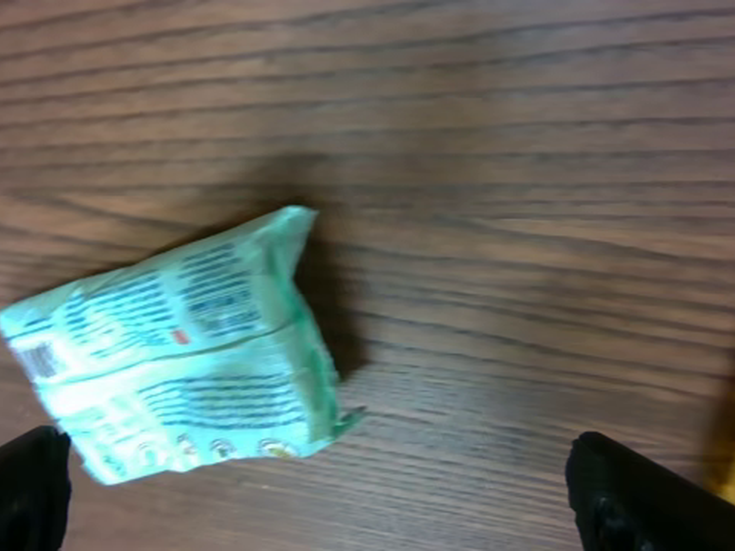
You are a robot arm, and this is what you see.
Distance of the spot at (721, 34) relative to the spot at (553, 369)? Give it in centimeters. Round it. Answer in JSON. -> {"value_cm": 10}
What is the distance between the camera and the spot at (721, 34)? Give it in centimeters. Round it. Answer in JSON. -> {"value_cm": 13}
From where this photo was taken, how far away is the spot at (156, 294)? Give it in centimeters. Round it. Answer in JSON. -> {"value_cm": 14}
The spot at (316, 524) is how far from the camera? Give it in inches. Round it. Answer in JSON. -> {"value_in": 8}
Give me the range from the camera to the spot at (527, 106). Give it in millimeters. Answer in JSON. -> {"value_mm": 136}
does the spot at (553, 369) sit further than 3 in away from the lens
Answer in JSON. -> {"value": true}
